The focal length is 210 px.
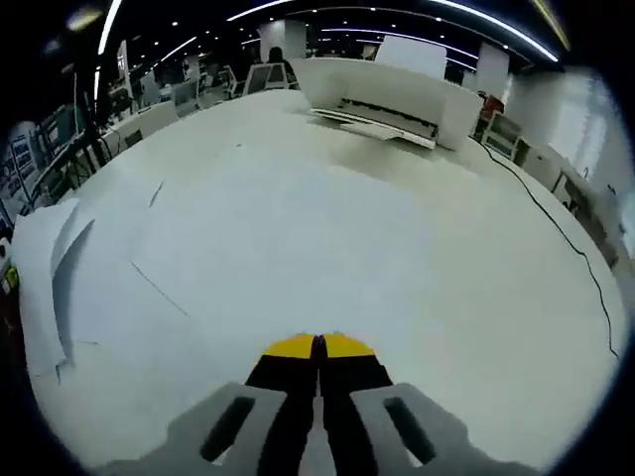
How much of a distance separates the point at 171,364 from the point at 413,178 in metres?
0.321

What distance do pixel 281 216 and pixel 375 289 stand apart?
0.349 ft

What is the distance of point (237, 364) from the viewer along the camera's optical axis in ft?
0.347

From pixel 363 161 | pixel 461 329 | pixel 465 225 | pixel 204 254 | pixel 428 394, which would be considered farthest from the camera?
pixel 363 161

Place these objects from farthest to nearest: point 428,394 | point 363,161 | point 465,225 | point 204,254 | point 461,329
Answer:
point 363,161, point 465,225, point 204,254, point 461,329, point 428,394

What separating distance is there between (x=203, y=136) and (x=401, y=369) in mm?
496

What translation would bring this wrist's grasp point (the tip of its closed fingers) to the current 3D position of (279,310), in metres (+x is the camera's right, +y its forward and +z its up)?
(-0.037, 0.005, 0.009)

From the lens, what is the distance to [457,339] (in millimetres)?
116

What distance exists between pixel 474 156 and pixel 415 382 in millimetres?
503

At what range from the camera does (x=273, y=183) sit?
0.751ft

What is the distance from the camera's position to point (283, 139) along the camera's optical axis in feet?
1.051

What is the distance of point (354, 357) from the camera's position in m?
0.078

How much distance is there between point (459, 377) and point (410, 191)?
204mm

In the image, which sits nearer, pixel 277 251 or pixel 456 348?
pixel 456 348

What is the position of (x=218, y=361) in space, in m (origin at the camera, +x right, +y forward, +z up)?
(-0.063, 0.105, -0.076)

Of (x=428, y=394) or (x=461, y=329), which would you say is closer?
(x=428, y=394)

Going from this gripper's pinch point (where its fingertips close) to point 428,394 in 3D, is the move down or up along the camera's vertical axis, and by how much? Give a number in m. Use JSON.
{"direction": "down", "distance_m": 0.043}

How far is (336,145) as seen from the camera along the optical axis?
0.306 m

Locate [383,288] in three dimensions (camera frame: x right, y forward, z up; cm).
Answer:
(4.8, 14.6, -3.5)

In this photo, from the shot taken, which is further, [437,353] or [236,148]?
[236,148]

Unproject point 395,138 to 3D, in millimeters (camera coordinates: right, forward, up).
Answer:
(150, 352, 200)

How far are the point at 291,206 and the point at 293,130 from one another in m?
0.232

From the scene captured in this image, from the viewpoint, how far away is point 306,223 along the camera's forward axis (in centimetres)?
18.7

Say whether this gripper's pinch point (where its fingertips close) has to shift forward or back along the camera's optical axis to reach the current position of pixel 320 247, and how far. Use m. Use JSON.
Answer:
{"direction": "forward", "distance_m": 0.042}

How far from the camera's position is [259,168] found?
0.253 meters

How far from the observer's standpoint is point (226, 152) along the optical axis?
29.2 cm

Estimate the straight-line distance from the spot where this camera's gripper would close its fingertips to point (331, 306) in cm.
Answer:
1.4
